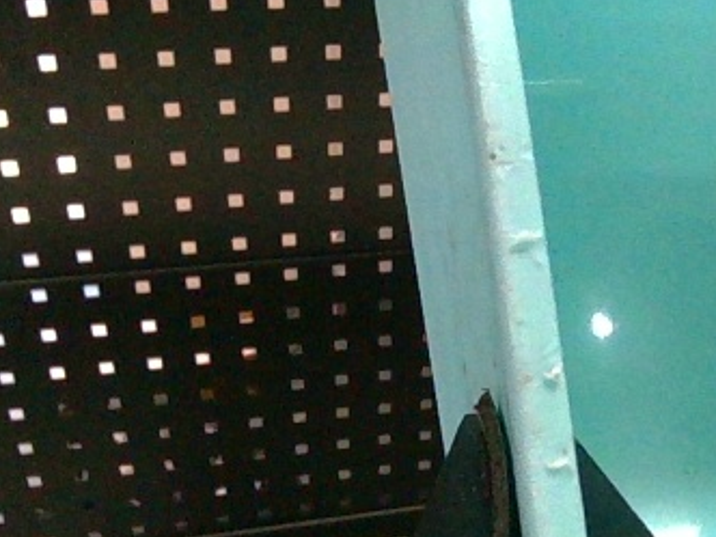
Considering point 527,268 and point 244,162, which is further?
point 244,162

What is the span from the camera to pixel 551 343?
7.0 centimetres

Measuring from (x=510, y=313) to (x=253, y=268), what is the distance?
23.02 inches

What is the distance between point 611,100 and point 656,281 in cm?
3.7

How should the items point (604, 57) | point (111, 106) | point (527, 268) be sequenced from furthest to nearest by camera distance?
point (111, 106) → point (604, 57) → point (527, 268)

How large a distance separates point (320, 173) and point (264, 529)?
34.1 cm

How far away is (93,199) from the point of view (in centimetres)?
59.6

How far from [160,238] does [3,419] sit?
0.657 ft

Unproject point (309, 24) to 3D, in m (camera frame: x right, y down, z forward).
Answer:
(-0.030, -0.154, 0.551)

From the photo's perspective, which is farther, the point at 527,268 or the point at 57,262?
the point at 57,262

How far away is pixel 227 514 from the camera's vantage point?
0.765 metres

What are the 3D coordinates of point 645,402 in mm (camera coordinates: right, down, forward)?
(55, 26, 163)

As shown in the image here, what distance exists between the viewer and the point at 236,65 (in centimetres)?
55.9

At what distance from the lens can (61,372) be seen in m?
0.674

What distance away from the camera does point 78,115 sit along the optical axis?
0.562 metres

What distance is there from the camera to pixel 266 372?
703 mm

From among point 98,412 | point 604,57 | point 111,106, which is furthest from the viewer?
point 98,412

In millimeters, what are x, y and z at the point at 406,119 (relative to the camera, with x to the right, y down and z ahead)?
(8, -24, 139)

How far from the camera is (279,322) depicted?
2.236ft

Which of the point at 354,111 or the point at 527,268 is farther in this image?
the point at 354,111

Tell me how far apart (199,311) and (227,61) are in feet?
0.648

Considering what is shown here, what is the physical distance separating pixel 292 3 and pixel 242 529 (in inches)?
18.03

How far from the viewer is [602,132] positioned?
166mm
